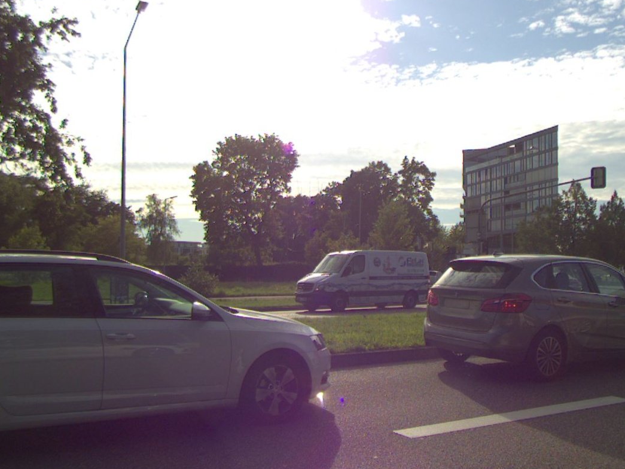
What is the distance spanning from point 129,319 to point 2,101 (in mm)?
17906

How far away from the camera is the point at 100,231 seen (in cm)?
7965

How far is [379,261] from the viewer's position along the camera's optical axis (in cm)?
2304

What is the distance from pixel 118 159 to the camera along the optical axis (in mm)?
22107

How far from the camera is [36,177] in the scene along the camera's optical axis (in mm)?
22325

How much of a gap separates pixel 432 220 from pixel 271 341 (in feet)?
232

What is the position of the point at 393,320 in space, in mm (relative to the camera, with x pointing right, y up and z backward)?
(1641, -1681, -11825)

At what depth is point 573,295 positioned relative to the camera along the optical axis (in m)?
7.66

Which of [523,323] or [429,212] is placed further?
[429,212]

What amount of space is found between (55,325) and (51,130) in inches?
673

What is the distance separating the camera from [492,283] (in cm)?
726

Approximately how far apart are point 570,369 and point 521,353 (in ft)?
3.69

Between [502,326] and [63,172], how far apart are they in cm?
1725

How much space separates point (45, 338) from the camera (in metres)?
4.32

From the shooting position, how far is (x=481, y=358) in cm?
843

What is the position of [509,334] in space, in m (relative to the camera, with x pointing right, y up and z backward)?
(2.40, -1.17, -7.09)

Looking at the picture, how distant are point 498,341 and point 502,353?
0.58ft

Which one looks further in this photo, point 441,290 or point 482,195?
point 482,195

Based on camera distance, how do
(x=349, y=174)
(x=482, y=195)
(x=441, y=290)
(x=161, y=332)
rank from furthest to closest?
1. (x=349, y=174)
2. (x=482, y=195)
3. (x=441, y=290)
4. (x=161, y=332)

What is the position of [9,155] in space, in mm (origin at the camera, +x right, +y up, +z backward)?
(-10326, 2584, -20296)

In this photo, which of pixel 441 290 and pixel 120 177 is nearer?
pixel 441 290

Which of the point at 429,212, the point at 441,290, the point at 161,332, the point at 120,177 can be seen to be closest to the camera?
the point at 161,332

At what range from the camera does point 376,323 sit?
1122cm
